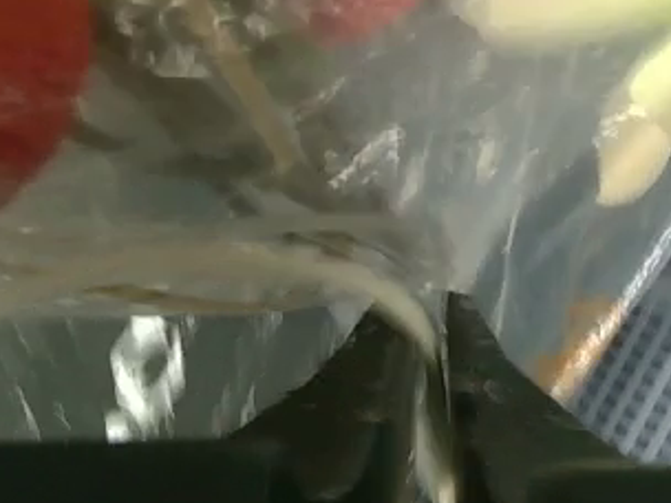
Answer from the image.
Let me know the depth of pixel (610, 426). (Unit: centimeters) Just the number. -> 47
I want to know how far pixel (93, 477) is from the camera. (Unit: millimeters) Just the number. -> 37
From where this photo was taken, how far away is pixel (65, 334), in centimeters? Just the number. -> 22
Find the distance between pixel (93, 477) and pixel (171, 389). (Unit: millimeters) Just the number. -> 233
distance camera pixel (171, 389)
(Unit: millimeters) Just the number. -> 265
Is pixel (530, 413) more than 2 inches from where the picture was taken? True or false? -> True.
